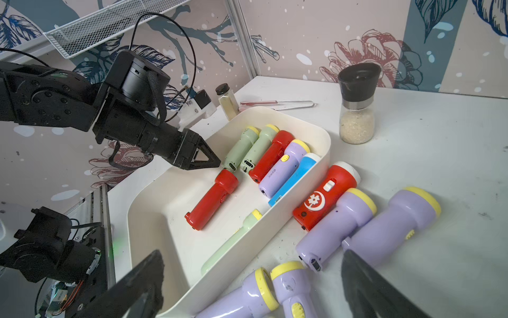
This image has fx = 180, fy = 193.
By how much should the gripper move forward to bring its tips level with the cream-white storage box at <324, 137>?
22.9cm

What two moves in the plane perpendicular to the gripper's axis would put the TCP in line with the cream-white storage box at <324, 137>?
right by 12.3cm, down by 2.2cm

